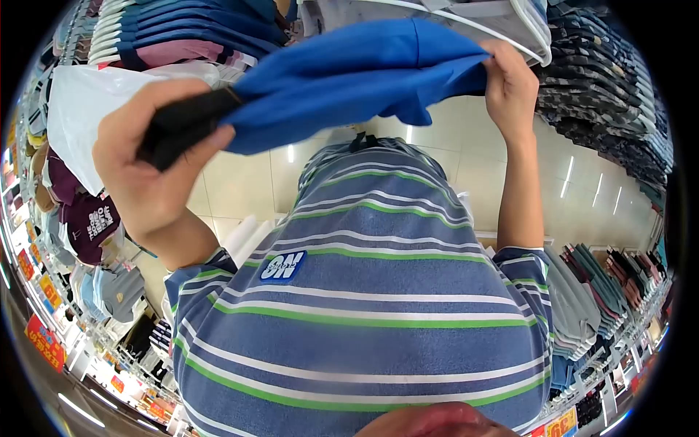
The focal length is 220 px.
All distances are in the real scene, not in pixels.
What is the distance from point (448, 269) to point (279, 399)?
0.618ft

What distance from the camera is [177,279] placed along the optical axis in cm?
24.7

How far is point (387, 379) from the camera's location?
0.436ft

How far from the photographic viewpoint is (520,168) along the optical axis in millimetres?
205

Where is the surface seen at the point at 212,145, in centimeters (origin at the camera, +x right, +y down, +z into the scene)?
(-7.3, -4.5, 10.7)

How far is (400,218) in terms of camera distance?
0.837 ft

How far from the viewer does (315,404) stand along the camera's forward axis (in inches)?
4.81

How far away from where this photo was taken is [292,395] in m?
0.128

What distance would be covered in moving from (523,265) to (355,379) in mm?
282

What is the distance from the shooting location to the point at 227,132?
0.356 feet

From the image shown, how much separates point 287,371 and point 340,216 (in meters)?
0.179

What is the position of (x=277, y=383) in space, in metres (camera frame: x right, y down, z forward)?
(-0.048, 0.122, 0.135)

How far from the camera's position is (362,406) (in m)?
0.118

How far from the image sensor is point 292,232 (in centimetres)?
27.1

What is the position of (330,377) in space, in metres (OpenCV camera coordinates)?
(-0.007, 0.113, 0.137)

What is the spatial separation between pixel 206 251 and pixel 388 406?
11.52 inches
